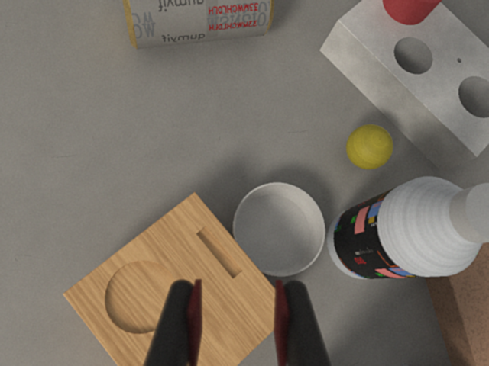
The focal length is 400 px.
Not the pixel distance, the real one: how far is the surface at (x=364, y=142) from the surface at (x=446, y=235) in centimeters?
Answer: 13.2
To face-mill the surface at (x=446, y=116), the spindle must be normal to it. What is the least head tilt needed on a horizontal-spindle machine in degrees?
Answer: 90
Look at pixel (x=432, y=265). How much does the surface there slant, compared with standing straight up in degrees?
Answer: 31
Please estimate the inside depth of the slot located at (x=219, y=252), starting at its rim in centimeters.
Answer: 0.4
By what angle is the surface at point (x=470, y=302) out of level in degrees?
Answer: 0
